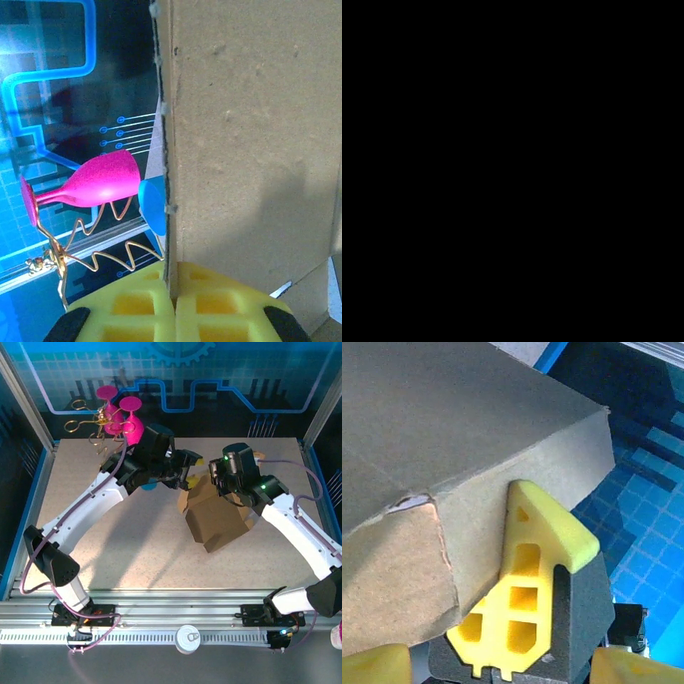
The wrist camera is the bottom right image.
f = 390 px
To have my jaws aim straight at the box at (376, 435), which way in my camera view: up or down? -> up
Tell me the along-axis distance from the gripper's tips to the box at (376, 435). Round it. -> 4 cm
Do you need to move left to be aligned with the box at (376, 435)? (Y/N) -> Y
